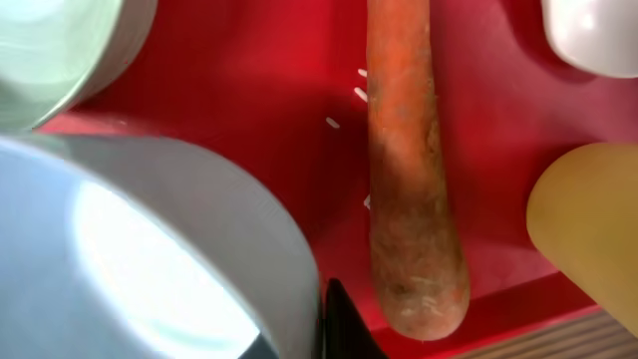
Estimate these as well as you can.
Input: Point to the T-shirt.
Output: No T-shirt in this image.
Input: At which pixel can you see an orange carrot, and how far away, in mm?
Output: 409,171, 109mm
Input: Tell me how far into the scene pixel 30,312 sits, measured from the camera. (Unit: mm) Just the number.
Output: 111
